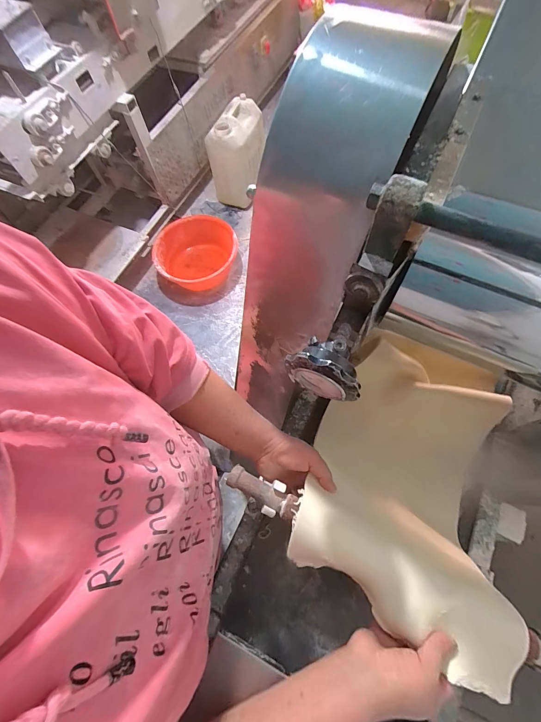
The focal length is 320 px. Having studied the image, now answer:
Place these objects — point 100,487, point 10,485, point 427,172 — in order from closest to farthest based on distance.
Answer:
point 10,485 < point 100,487 < point 427,172

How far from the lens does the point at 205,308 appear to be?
66.47 inches

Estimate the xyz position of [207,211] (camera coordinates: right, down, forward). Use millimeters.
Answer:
(-398, -950, 2003)

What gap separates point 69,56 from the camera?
1.07 meters

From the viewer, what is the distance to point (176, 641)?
0.24m

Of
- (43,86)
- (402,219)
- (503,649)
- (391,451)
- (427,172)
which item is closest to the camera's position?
(402,219)

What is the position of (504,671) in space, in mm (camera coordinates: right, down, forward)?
(248, 329, 334)

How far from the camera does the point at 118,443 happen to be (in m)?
0.24

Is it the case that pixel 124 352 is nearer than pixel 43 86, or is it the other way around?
pixel 124 352

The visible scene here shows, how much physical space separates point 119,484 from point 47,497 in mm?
46

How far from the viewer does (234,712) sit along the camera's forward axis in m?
0.30

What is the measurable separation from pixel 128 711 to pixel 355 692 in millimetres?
217

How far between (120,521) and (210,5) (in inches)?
77.91

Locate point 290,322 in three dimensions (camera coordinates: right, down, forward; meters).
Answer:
(0.025, -0.049, 0.397)

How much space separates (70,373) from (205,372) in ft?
0.67

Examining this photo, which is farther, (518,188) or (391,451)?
(391,451)

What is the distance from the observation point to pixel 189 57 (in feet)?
5.08

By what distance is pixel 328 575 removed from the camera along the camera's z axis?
21.74 inches

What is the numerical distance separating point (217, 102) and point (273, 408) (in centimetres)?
192.4

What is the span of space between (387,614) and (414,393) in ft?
1.03

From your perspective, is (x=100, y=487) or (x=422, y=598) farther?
(x=422, y=598)

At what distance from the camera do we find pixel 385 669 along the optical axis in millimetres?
306

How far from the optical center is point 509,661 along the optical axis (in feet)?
1.10
